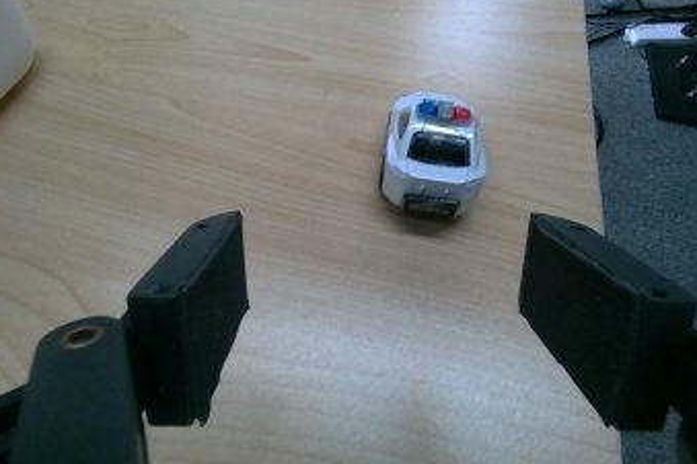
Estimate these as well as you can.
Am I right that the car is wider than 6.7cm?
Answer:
No.
